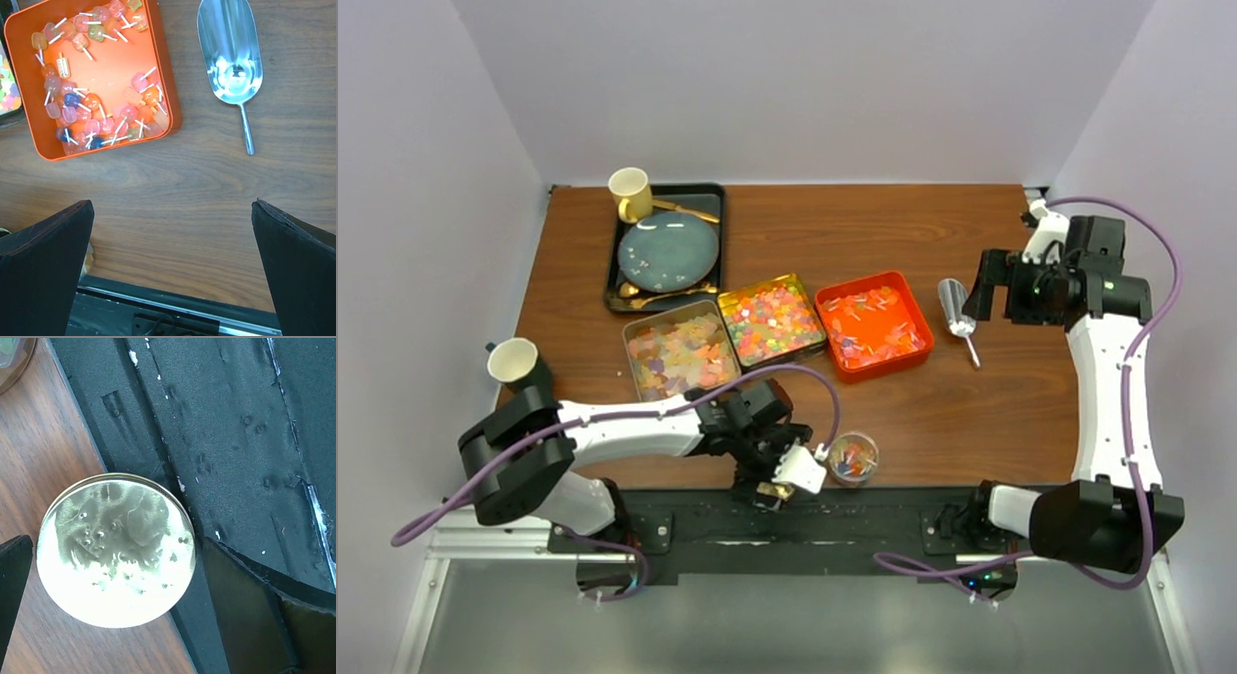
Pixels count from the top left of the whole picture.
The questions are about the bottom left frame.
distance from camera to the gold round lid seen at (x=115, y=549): 137 millimetres
